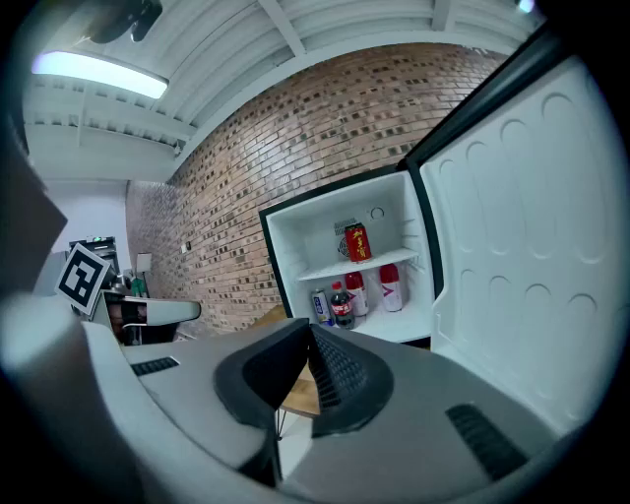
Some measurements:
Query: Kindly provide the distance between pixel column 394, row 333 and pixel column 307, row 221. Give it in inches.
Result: That's roughly 19.2 in.
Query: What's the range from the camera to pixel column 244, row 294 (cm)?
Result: 120.1 cm from the camera.
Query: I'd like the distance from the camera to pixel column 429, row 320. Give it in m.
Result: Roughly 0.315 m.
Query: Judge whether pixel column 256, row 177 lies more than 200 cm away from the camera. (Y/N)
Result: N
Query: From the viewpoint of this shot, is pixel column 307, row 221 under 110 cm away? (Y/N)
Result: Y
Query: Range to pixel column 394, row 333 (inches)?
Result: It's about 14.5 in away.
